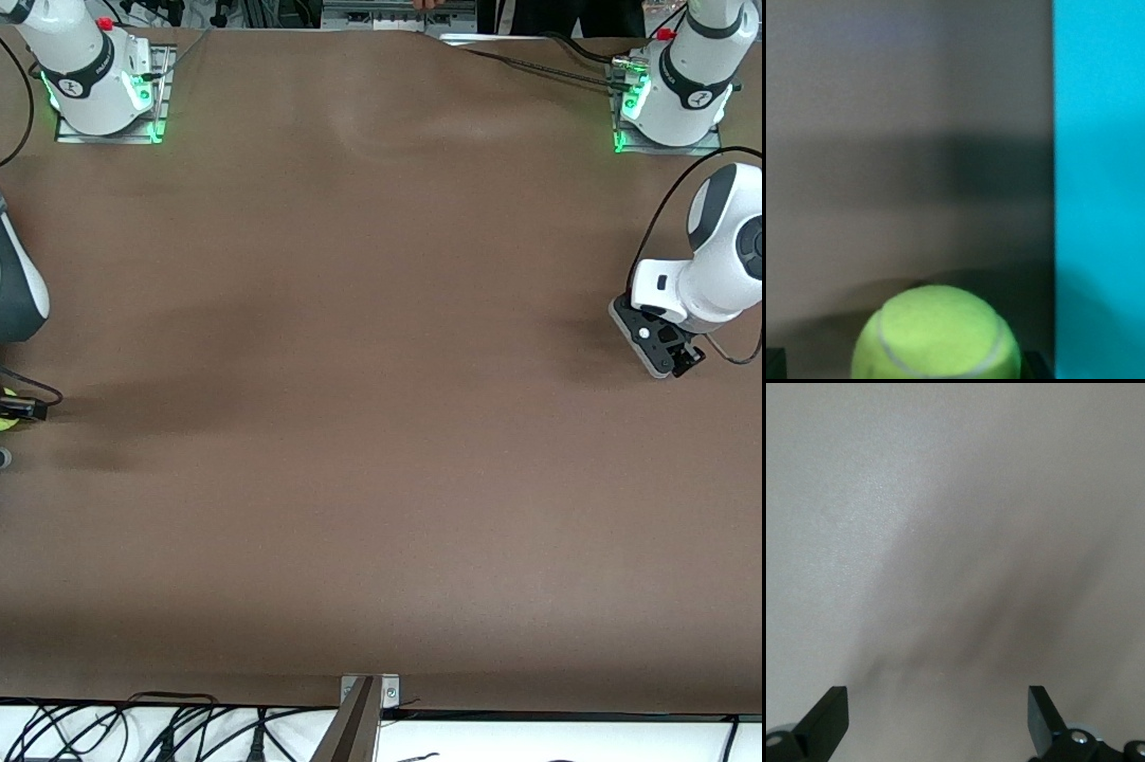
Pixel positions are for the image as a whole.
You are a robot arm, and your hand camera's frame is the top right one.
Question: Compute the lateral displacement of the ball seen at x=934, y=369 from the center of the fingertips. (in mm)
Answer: Right by 11 millimetres.

